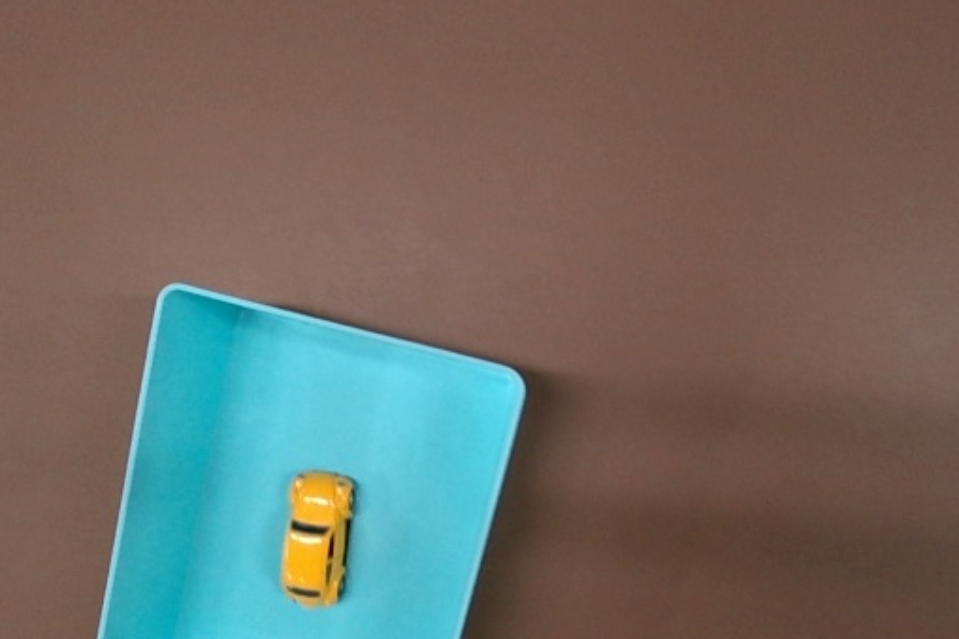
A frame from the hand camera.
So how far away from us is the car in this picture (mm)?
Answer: approximately 538 mm
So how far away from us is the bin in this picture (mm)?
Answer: approximately 526 mm
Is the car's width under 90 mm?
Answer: yep
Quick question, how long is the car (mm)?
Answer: approximately 103 mm
